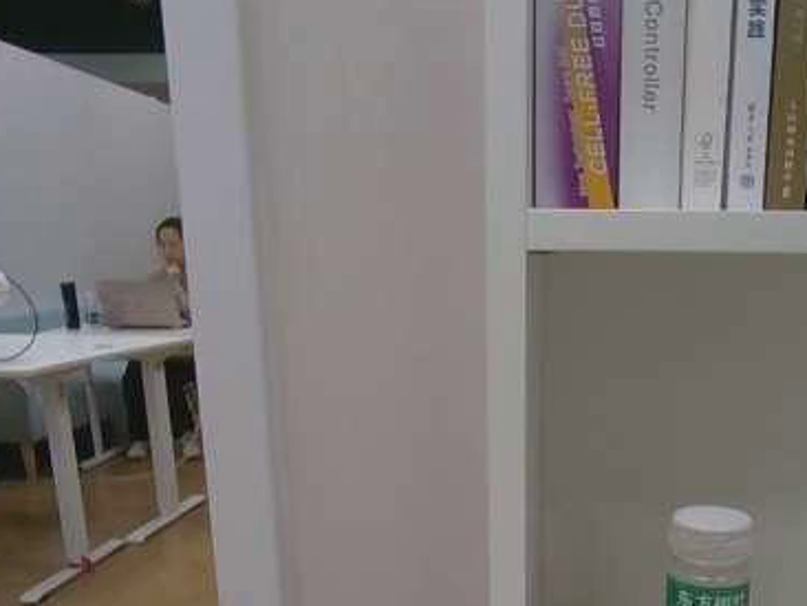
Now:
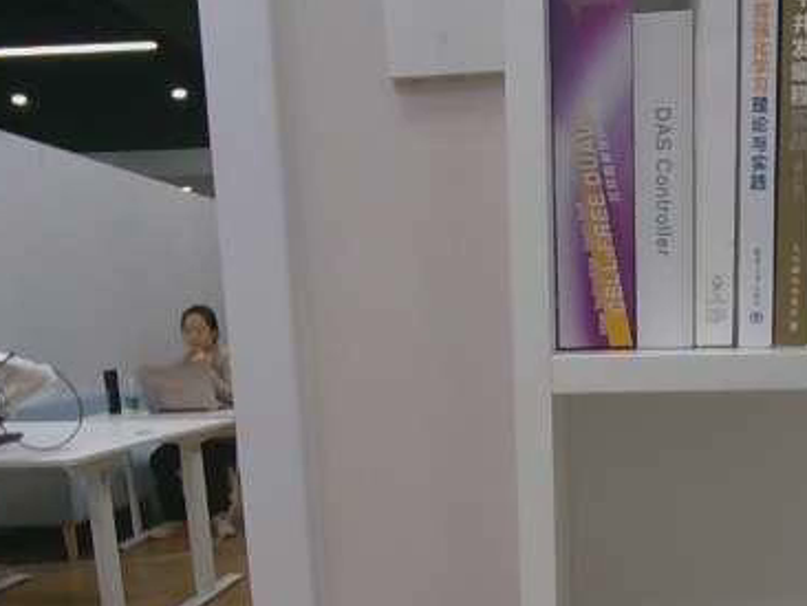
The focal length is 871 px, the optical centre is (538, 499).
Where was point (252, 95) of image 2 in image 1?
out of view
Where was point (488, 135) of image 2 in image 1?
out of view
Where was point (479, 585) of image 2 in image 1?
[446, 481]
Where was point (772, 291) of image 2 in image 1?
[766, 153]
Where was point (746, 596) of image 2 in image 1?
[720, 498]
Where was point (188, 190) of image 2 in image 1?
[151, 98]
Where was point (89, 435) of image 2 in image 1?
[45, 347]
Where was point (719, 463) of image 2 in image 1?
[699, 359]
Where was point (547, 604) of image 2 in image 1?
[516, 479]
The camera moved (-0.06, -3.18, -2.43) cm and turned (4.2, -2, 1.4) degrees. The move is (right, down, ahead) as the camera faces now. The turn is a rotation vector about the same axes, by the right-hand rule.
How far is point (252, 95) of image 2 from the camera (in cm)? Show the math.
Same point in image 1: out of view, so can't triangulate
Estimated depth ≈ 63.0 cm
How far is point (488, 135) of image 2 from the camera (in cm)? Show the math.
Same point in image 1: out of view, so can't triangulate
Estimated depth ≈ 63.1 cm
